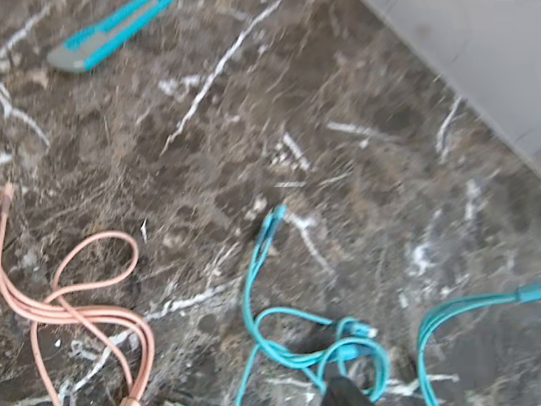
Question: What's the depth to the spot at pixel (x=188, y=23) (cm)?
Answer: About 44.2 centimetres.

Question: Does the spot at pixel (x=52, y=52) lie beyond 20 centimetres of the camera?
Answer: yes

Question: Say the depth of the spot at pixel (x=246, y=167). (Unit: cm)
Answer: It's 41.6 centimetres away.

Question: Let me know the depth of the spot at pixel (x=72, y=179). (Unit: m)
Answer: It's roughly 0.334 metres from the lens.

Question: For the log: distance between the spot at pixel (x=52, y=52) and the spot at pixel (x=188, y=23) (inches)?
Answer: 5.9 inches

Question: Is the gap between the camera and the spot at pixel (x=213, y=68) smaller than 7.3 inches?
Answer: no

